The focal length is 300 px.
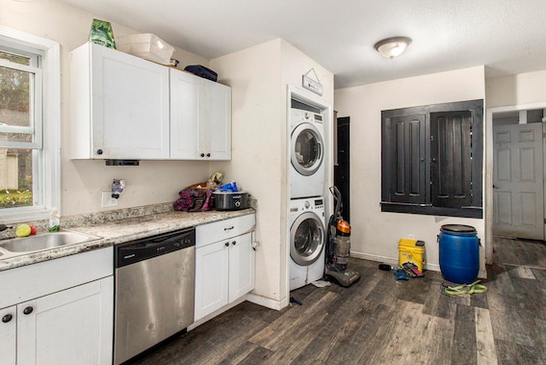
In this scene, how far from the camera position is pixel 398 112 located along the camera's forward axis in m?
4.02

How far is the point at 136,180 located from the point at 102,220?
0.44 meters

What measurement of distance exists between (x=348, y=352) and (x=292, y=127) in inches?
78.7

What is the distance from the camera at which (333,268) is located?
11.5 feet

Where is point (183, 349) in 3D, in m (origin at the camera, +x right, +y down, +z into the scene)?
(-0.64, 1.20, 2.16)

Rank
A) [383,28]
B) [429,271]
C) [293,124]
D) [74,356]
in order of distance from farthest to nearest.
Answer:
[429,271] > [293,124] > [383,28] > [74,356]

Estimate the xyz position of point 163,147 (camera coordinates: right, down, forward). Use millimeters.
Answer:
(-896, -284, 2413)

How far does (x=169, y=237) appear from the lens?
6.84ft

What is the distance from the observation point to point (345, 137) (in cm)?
448

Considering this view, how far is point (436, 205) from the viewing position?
12.5 ft

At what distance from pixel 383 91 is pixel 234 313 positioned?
3.38m

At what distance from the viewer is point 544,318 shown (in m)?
2.66

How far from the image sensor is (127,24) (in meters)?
2.45

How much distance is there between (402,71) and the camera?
3730 mm

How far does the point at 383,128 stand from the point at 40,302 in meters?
3.99

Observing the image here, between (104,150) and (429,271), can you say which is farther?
(429,271)

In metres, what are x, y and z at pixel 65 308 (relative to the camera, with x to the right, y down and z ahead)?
(-1.10, 0.67, 1.57)

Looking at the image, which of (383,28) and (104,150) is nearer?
(104,150)

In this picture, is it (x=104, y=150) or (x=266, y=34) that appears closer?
(x=104, y=150)

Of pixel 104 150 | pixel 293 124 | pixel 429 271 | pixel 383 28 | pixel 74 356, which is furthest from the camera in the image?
pixel 429 271

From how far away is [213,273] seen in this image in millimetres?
2470

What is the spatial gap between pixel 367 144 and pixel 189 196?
2.69m

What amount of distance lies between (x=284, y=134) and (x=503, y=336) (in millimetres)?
2363
